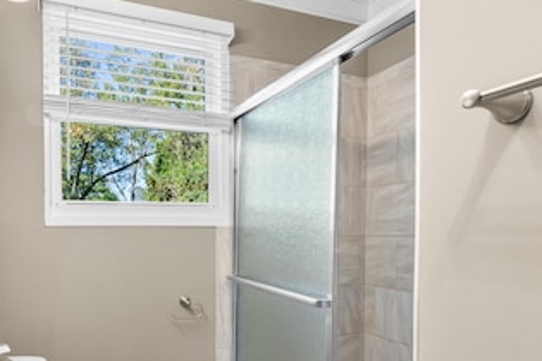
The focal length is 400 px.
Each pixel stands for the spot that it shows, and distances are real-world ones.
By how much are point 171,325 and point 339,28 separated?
1885 mm

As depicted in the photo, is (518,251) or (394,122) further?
(394,122)

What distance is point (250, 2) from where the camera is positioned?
217 cm

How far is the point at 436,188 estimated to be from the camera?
887mm

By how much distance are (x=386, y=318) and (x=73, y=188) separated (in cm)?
175

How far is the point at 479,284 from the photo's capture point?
0.79 metres

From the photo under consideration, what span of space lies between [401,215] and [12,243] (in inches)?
73.6

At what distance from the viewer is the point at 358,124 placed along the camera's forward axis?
2485mm

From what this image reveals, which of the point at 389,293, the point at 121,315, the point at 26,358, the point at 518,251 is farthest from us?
the point at 389,293

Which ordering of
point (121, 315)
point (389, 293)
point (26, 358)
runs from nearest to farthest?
1. point (26, 358)
2. point (121, 315)
3. point (389, 293)

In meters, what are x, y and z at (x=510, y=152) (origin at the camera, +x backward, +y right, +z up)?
(-0.77, 0.38, 0.04)

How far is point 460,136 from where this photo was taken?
2.81 feet

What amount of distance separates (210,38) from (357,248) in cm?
136

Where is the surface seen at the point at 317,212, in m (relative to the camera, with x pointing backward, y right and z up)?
(-1.44, 0.14, -0.12)

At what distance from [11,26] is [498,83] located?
169 centimetres

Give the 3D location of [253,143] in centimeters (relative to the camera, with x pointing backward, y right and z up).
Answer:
(-188, -10, 16)

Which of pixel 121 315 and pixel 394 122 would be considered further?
pixel 394 122

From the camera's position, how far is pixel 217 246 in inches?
74.8

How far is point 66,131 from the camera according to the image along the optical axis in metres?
1.61

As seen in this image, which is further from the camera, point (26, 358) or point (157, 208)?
point (157, 208)

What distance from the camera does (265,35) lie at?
7.22ft

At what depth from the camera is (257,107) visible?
1.86 meters

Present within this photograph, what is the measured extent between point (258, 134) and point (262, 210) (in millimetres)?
345
